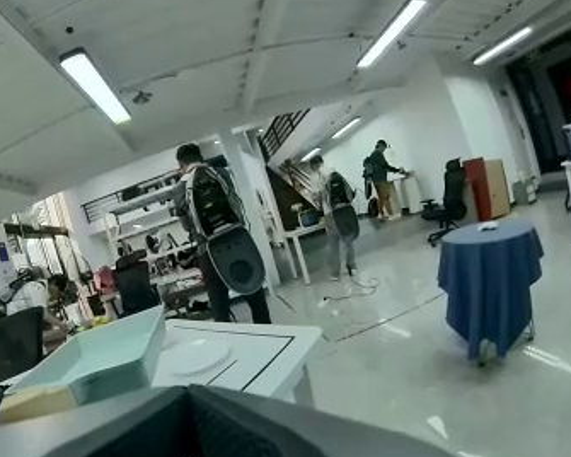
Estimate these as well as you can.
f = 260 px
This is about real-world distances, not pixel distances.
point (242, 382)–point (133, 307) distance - 2.9 m
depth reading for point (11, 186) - 2.4 m
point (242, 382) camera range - 0.4 m
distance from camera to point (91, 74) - 1.4 m
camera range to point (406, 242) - 4.1 m
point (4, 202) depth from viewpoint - 2.6 m
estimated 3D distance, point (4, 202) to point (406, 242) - 6.6 m
